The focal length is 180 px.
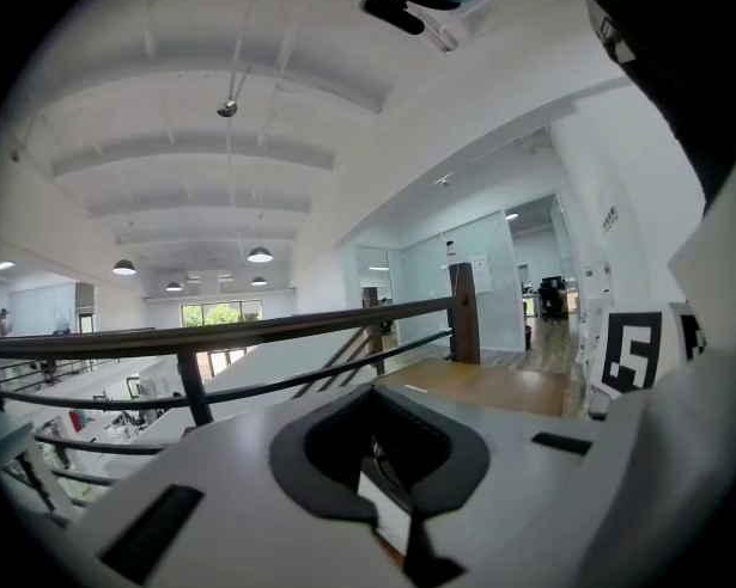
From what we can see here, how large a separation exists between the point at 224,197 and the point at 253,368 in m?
3.56

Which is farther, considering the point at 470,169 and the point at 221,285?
the point at 221,285

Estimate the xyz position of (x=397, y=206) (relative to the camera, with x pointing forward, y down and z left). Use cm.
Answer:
(202.2, -105.1, -35.3)

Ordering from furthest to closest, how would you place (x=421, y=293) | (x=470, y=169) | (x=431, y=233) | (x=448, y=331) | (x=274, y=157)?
(x=421, y=293) → (x=431, y=233) → (x=470, y=169) → (x=274, y=157) → (x=448, y=331)

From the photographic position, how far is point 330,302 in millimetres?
3856

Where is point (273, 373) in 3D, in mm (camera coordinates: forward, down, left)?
(1735, 857, 1025)

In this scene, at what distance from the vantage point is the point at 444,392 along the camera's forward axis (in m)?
0.49

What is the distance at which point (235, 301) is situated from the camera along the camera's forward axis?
190.95 inches

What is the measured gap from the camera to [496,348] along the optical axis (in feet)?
8.76

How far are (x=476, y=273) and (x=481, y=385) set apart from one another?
9.654 ft

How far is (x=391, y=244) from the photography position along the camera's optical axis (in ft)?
13.69

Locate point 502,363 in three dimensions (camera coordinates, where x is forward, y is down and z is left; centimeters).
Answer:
(210.1, 98.3, -189.1)

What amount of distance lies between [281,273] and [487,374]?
244.68 inches

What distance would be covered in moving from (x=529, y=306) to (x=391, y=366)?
16.355 ft

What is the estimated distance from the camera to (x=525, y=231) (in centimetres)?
399.0

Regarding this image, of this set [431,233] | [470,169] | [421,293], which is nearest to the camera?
[470,169]

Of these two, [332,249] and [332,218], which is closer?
[332,218]

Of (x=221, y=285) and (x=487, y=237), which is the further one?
(x=221, y=285)

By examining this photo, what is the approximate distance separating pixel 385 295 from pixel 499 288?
2407mm

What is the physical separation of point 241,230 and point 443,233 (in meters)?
4.80

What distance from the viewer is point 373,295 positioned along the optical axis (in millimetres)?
2432

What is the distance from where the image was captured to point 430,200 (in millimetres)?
3387

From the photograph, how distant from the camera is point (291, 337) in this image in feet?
1.95
